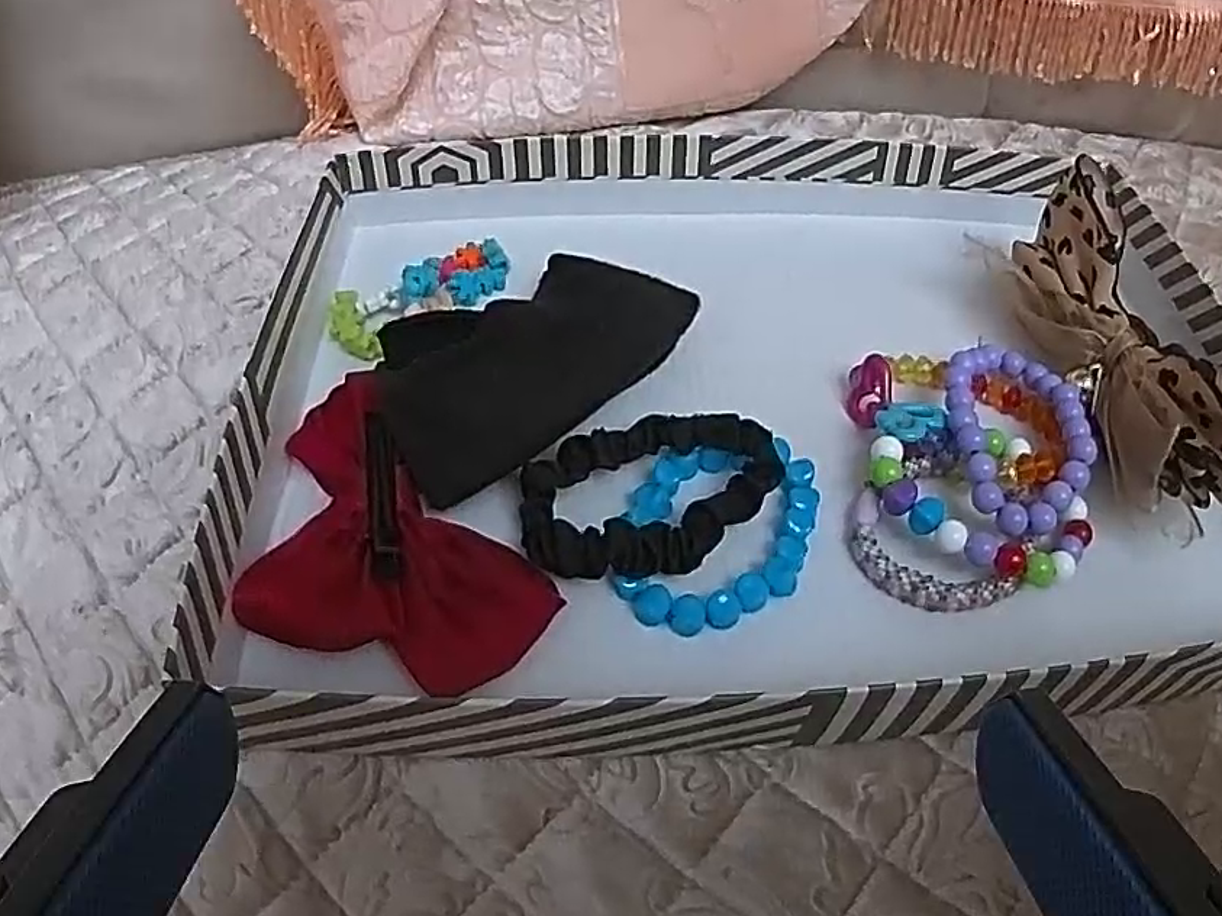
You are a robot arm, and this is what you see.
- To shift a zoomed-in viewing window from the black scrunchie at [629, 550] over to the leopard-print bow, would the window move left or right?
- Right.
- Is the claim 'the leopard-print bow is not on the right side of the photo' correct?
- No.
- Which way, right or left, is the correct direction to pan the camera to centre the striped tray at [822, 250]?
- Right.
